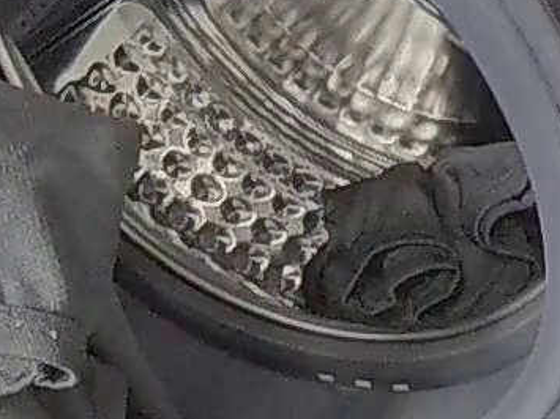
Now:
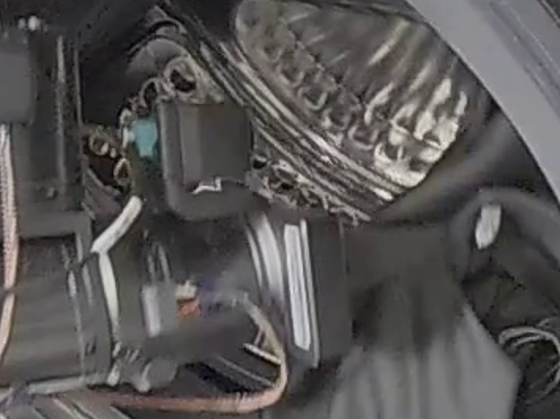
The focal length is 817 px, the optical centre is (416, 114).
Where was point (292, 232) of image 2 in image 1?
moved
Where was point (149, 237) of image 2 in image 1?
moved
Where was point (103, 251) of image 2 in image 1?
moved
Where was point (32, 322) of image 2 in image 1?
moved
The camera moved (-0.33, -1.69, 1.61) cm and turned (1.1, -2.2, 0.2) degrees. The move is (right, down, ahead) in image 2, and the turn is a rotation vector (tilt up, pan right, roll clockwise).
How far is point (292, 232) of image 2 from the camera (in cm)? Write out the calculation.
In image 1: it moved, so can't triangulate
Depth by eye ~ 26.1 cm
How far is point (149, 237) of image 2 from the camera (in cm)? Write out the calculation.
In image 1: it moved, so can't triangulate
Depth by eye ~ 24.7 cm
